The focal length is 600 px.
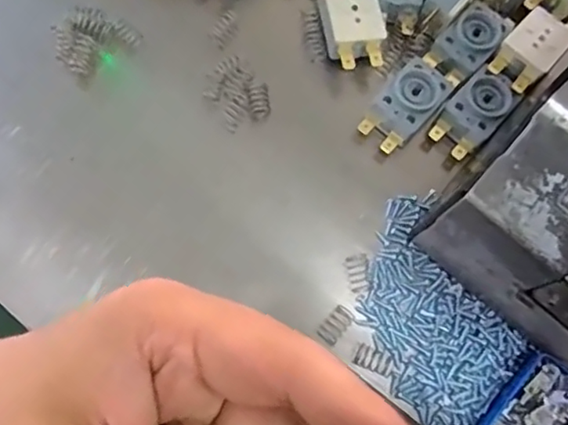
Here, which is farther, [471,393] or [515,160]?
[471,393]

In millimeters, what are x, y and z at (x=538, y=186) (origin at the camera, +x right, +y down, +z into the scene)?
(93, -9, 218)

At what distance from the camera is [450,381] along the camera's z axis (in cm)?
27.0

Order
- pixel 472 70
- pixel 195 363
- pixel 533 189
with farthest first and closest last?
pixel 472 70 → pixel 533 189 → pixel 195 363

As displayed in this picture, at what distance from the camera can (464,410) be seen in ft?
0.875

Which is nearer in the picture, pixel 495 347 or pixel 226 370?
pixel 226 370

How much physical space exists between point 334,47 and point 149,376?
206 millimetres

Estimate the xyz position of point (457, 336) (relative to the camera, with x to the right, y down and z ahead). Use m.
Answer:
(0.080, 0.057, 0.275)

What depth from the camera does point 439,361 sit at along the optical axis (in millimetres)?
272

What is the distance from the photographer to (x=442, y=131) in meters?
0.300

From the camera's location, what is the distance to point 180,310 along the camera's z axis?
149mm

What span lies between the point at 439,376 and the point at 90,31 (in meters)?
0.238

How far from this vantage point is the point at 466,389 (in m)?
0.269

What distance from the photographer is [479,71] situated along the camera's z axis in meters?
0.302

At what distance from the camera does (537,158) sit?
8.68 inches

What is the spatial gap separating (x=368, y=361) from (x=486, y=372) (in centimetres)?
5.4

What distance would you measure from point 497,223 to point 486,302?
7.6 cm

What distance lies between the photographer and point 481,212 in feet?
0.712

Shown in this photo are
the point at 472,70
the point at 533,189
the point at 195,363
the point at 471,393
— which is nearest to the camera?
the point at 195,363

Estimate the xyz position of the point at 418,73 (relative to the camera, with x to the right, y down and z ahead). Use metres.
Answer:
(0.067, -0.069, 0.295)

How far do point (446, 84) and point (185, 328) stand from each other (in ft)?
0.682

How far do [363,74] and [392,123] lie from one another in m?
0.048

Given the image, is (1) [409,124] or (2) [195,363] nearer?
(2) [195,363]
